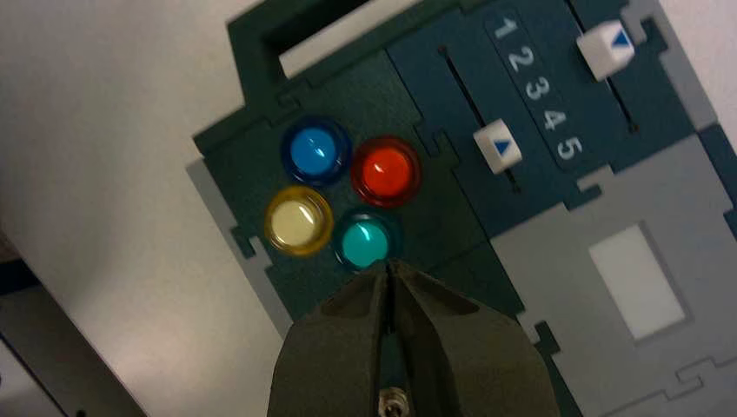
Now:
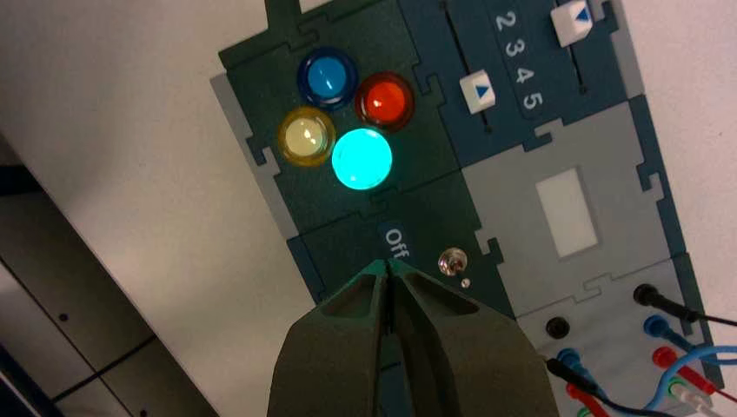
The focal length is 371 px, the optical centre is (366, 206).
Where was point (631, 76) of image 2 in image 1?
[695, 104]
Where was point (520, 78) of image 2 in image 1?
[549, 123]
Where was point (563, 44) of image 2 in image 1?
[599, 77]
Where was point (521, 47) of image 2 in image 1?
[544, 87]
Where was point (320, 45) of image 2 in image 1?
[303, 115]
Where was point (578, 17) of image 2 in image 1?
[614, 43]
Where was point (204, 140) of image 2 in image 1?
[203, 221]
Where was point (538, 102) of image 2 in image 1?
[576, 149]
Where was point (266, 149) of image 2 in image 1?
[254, 240]
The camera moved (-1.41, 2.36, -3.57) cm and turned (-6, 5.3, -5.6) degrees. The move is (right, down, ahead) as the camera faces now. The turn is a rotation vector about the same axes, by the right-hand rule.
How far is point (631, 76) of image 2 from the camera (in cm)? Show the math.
In image 1: (695, 104)
Lens distortion: small
Corrected for the turn = (695, 104) rotated by (6, -5.3, 5.6) degrees = (656, 100)
Parallax in x = 656 - 631 = 25 px
Pixels from centre = 656 - 366 = 290 px
Depth = (focal length * move right - pixels from centre * move ahead) / parallax = (371 * (-1.41) - 290 * (-3.57)) / 25 = (-523.11 - (-1035.3)) / 25 = 512.19 / 25 = 20.5 cm
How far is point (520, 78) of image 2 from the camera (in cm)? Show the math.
In image 1: (549, 123)
Lens distortion: small
Corrected for the turn = (549, 123) rotated by (6, -5.3, 5.6) degrees = (521, 102)
Parallax in y = 102 - 78 = 24 px
Pixels from centre = 102 - 206 = -104 px
Depth = (focal length * move down - pixels from centre * move ahead) / parallax = (371 * 2.36 - (-104) * (-3.57)) / 24 = (875.56 - 371.28) / 24 = 504.28 / 24 = 21.0 cm
